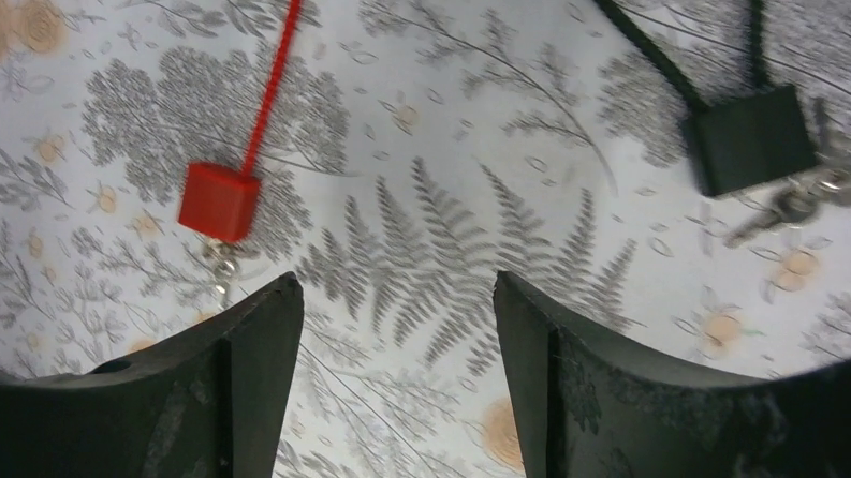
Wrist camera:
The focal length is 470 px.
How far must I translate sideways so my jaws align with the black lock?
=> Roughly 11.9 cm right.
What depth would a depth sensor at the camera report for the black lock?
=> Roughly 15.4 cm.
can u tell if the red block is left or right of gripper
=> Left, no doubt.
How far is the red block from where the picture was taken?
=> 21.6 cm from the camera.
If the end effector travels 2 cm straight along where it's pointed, does it stop short of the silver key near (792, 210)?
=> yes
Is the silver key near (792, 210) left or right of the gripper, and by how much?
=> For the silver key near (792, 210): 14.7 cm right.
